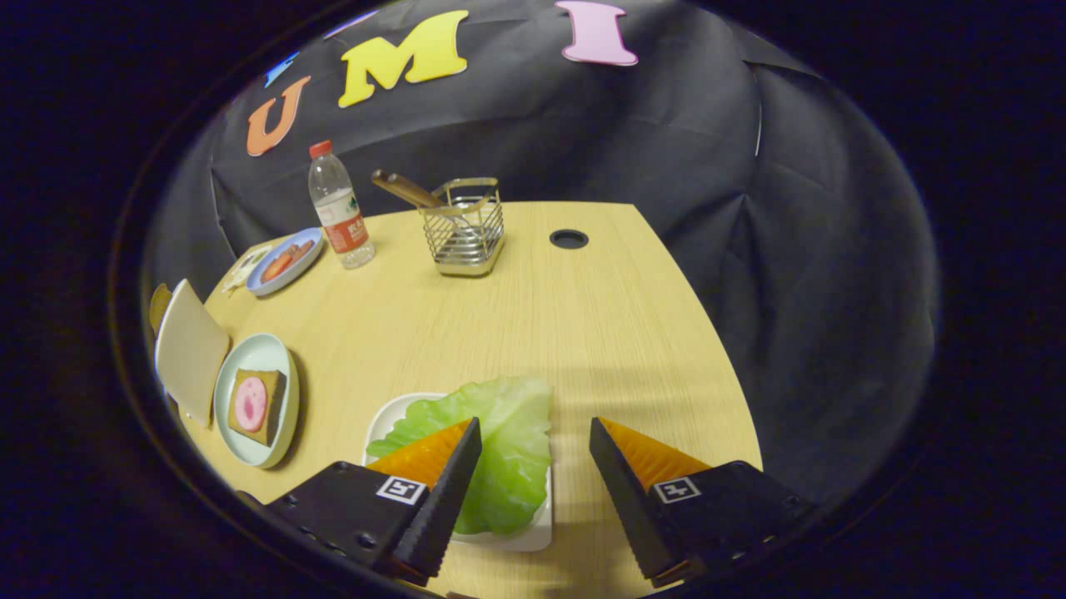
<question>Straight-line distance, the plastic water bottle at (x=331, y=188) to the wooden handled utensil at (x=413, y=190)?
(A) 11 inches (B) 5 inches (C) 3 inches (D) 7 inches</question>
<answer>D</answer>
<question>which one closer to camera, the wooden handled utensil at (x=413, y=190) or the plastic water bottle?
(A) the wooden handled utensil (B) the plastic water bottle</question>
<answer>A</answer>
